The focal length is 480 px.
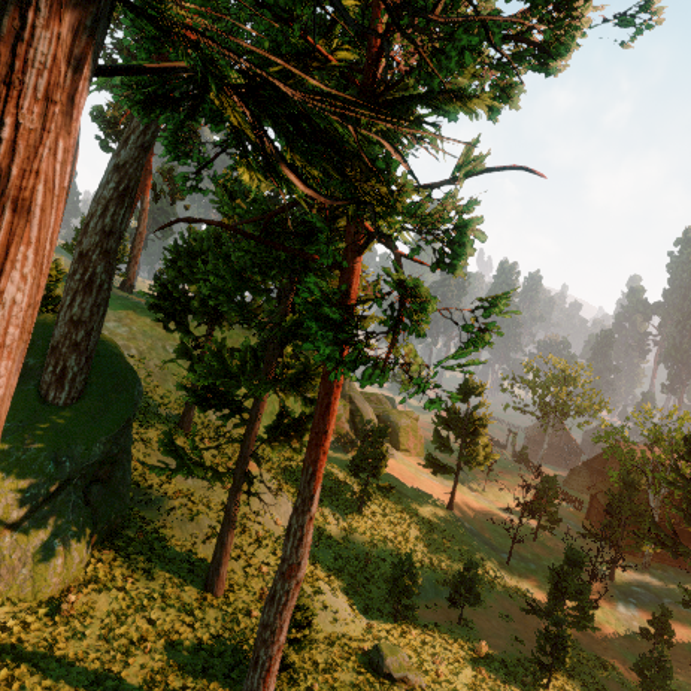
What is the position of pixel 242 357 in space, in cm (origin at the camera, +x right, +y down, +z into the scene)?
(-349, 40, 1595)

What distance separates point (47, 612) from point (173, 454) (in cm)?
550

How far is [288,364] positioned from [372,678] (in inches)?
479

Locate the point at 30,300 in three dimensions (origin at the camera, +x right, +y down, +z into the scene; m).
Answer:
(-3.25, -0.46, 4.78)

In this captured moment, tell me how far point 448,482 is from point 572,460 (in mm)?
40715

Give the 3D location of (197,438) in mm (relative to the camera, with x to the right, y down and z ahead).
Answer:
(-9161, 5707, 29228)

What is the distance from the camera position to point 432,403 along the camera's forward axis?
23.4 ft

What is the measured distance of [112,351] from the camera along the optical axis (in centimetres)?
2067

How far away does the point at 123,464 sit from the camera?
18629 mm

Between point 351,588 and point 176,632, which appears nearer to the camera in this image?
point 176,632

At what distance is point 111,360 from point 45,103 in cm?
1739

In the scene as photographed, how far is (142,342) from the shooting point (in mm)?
38078

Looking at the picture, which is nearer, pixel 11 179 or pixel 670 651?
pixel 11 179

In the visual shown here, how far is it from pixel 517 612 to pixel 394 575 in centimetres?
1144

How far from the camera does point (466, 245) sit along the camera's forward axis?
8650 mm

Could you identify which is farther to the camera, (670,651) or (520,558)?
(520,558)

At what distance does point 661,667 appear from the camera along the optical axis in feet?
84.8

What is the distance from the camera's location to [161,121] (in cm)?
1083

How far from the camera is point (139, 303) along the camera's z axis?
147 feet

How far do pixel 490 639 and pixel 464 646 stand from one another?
11.4 ft

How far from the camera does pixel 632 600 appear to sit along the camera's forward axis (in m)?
37.0

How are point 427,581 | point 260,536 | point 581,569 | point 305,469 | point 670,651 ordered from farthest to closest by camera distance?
point 670,651 → point 427,581 → point 581,569 → point 260,536 → point 305,469

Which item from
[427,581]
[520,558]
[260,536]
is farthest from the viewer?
[520,558]
